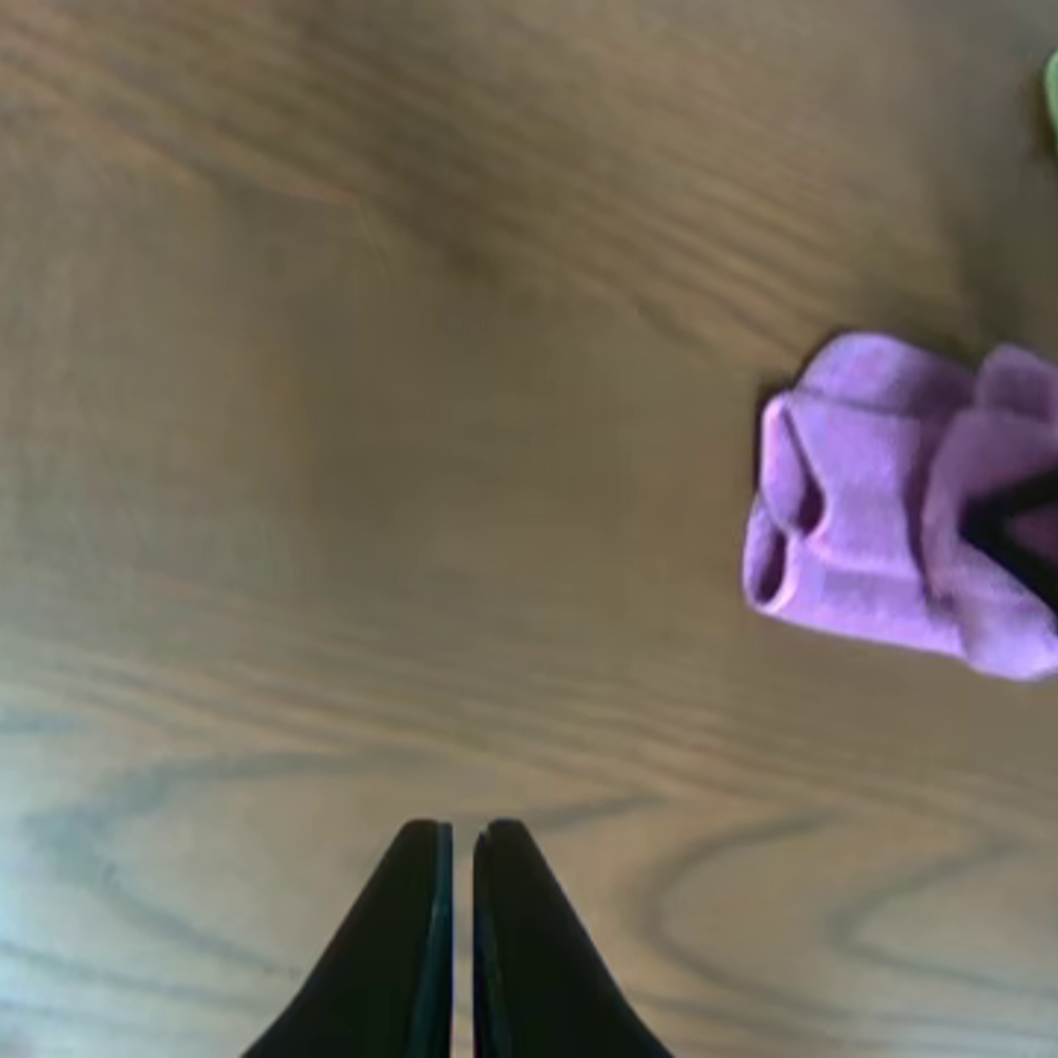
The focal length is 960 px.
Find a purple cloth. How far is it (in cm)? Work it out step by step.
Location: (903, 436)
Edges: (911, 647), (938, 361)
Apparent size = √((938 - 911)² + (647 - 361)²) = 287 px
Real size ≈ 13.0 cm
Depth = focal length × real size / apparent size = 960 × 13.0 / 287 = 43.5 cm
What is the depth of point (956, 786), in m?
0.42
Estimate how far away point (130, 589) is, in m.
0.31
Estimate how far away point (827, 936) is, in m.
0.39
